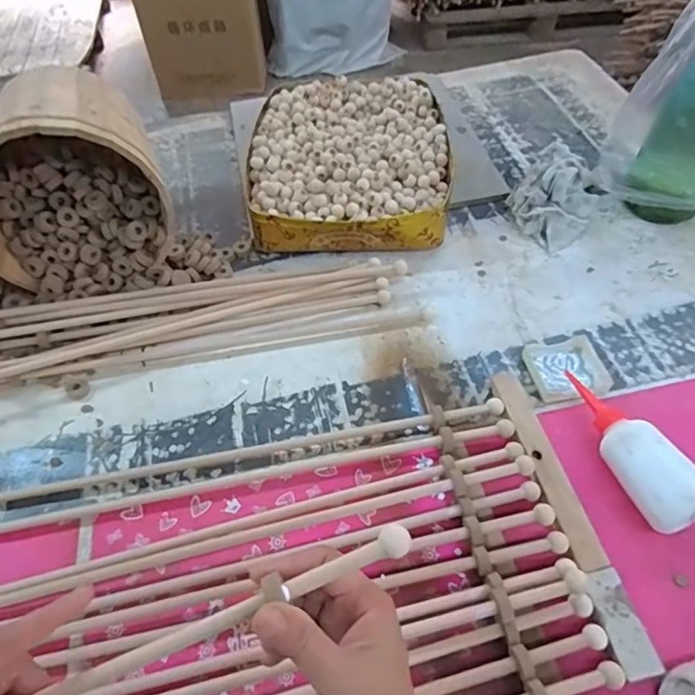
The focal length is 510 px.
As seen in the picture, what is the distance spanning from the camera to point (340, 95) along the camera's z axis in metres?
0.848

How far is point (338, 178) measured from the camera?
0.714m

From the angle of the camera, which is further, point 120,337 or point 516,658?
point 120,337

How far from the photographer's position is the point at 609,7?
2166mm

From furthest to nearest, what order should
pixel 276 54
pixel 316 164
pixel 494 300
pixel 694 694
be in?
pixel 276 54 → pixel 316 164 → pixel 494 300 → pixel 694 694

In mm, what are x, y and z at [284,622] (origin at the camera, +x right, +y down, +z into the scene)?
(-34, 149, 272)

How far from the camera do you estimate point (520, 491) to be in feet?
1.625

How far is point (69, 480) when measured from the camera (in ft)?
1.720

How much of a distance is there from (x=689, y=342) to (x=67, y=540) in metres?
0.715

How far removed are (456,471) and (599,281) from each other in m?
0.358

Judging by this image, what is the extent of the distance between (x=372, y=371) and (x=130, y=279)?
0.342 m

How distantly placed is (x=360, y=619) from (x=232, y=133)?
839 mm

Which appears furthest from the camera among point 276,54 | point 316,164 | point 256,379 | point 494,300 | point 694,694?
point 276,54

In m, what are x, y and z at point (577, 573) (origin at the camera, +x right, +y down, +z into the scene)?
(0.191, 0.188, 0.427)

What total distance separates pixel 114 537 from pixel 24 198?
1.438 feet

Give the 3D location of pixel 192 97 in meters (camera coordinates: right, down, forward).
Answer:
(-0.632, -1.018, 2.065)

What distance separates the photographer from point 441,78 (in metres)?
0.986

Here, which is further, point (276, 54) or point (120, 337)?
point (276, 54)

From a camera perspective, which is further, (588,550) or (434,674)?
(588,550)

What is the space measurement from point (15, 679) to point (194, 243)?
54.5cm

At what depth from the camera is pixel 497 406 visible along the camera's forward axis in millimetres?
550

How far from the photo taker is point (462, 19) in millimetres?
2240

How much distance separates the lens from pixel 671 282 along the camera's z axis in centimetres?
67.1
